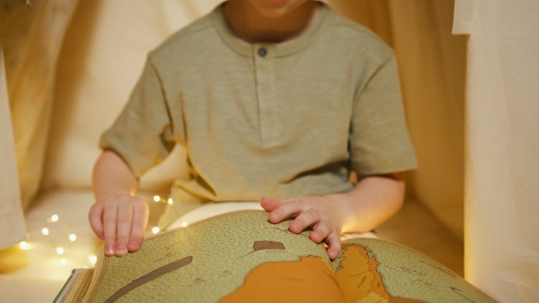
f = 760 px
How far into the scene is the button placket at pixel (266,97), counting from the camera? around 90.8 centimeters
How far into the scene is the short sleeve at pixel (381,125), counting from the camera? around 92.4 centimeters
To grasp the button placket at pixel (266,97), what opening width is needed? around 2.1 centimeters
